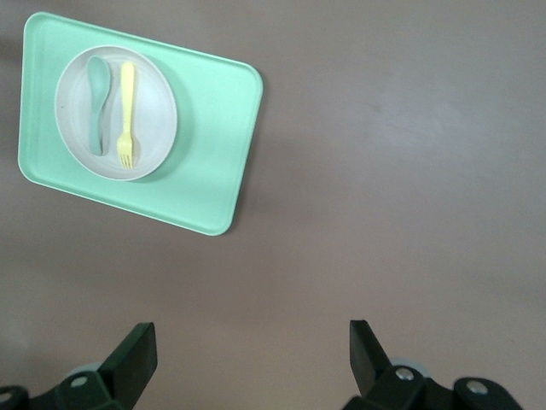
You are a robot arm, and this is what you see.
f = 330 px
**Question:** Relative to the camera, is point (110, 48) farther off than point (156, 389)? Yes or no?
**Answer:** no

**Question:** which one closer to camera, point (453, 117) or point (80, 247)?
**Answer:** point (453, 117)

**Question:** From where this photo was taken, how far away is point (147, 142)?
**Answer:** 51.7 centimeters

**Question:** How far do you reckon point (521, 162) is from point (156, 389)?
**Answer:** 72.6 centimeters

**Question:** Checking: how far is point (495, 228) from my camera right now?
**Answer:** 46.9 centimeters

